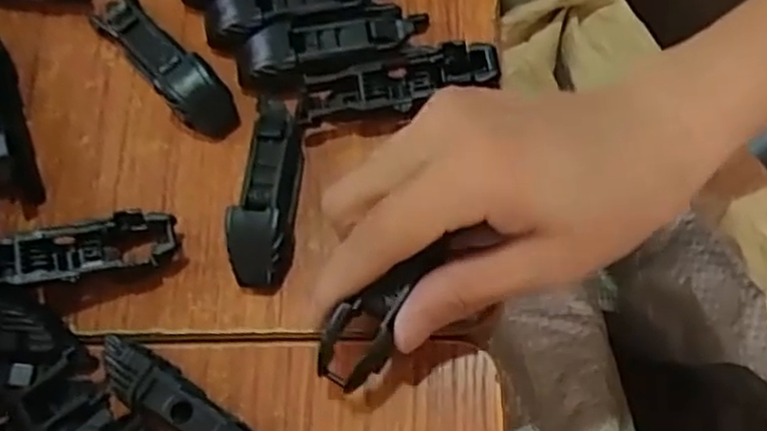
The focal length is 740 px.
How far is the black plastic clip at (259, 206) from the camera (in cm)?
25.9
